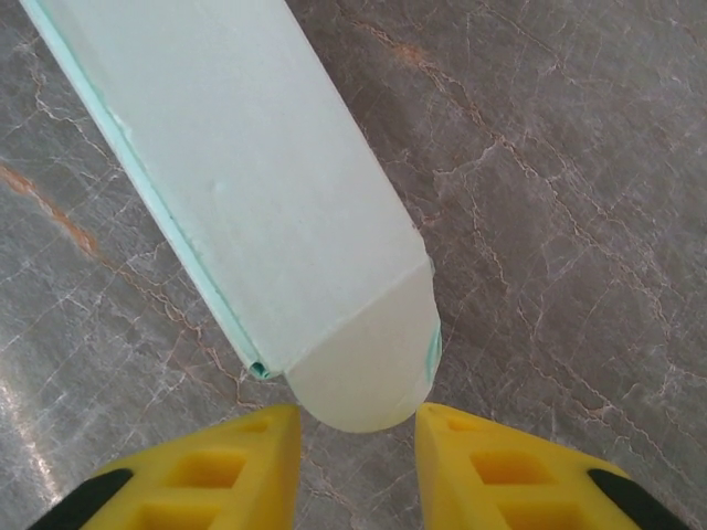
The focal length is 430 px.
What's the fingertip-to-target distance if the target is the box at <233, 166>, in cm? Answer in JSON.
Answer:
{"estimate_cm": 5.9}
